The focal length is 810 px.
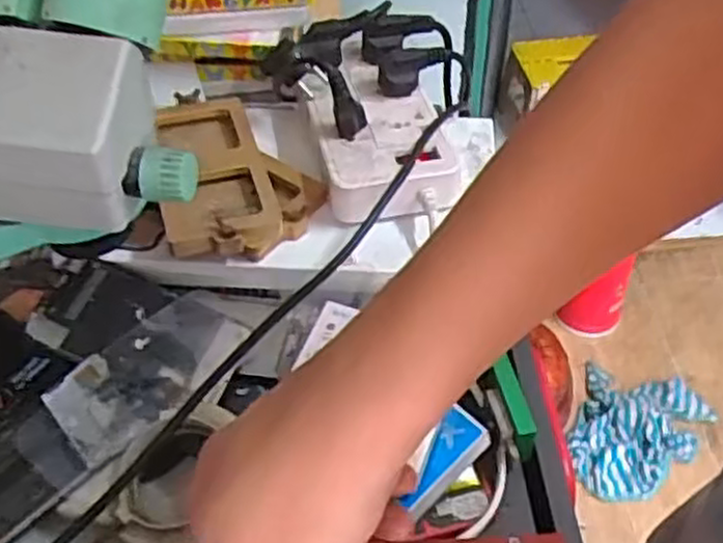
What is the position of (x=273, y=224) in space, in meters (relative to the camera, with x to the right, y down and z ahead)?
(-0.064, -0.034, 0.596)

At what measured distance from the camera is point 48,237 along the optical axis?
0.497 m

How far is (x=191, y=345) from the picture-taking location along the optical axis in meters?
0.573

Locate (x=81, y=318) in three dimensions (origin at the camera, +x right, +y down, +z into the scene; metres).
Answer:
(-0.193, 0.032, 0.581)

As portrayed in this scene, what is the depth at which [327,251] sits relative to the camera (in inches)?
23.85

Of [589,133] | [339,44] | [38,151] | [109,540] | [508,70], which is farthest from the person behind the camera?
[508,70]

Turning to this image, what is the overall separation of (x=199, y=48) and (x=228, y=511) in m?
0.557

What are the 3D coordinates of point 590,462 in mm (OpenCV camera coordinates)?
(408, 339, 1422)

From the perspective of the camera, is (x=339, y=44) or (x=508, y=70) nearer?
(x=339, y=44)

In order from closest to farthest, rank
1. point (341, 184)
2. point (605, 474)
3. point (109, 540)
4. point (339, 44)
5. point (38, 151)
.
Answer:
point (38, 151) → point (109, 540) → point (341, 184) → point (339, 44) → point (605, 474)

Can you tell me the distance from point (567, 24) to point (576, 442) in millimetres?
1773

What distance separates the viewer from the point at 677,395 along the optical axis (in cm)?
149.2

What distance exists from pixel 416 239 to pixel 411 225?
1.5cm

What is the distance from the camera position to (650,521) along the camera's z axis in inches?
53.52

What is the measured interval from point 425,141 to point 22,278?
12.35 inches

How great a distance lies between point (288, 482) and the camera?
293mm

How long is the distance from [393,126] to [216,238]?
174 mm

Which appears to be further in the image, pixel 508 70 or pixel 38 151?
pixel 508 70

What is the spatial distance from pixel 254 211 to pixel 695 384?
117.8cm

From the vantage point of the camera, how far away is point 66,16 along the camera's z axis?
1.493 ft

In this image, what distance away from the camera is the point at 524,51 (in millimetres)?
2061

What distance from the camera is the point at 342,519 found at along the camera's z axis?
0.290 meters

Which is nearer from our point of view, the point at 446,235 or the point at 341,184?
the point at 446,235
